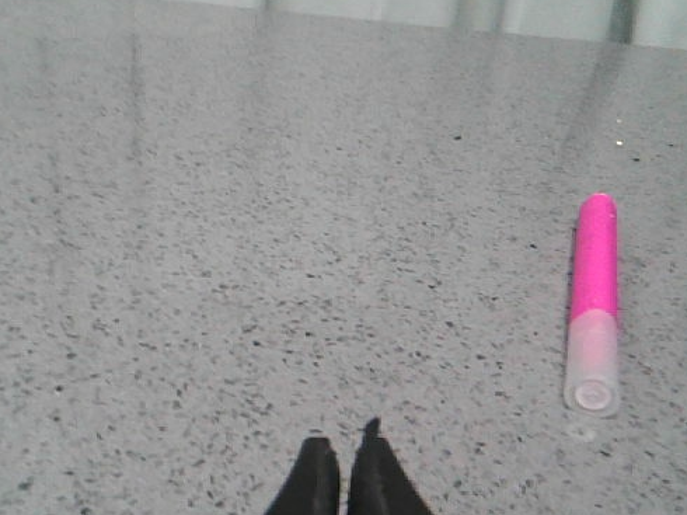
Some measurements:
[request] What forward distance along the gripper's axis separates the fingertips from the whole pen at (x=596, y=302) in millimeters? Reply in plain English.
[reply] Around 123mm forward.
[request] Is the whole pen at (x=596, y=302) right of the gripper or left of it? Reply in plain English.
[reply] Easy: right.
